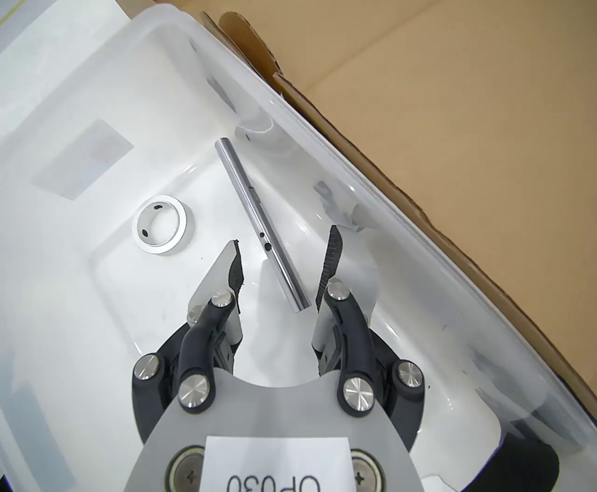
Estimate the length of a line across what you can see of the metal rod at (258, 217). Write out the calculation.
Physical size ~ 15.6 cm
Opposite edges: (221, 138), (302, 309)
Size in pixels = sqrt((302 - 221)**2 + (309 - 138)**2) = 189 px
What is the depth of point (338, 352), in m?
0.073
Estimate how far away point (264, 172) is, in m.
0.185
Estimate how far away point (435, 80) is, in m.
0.126
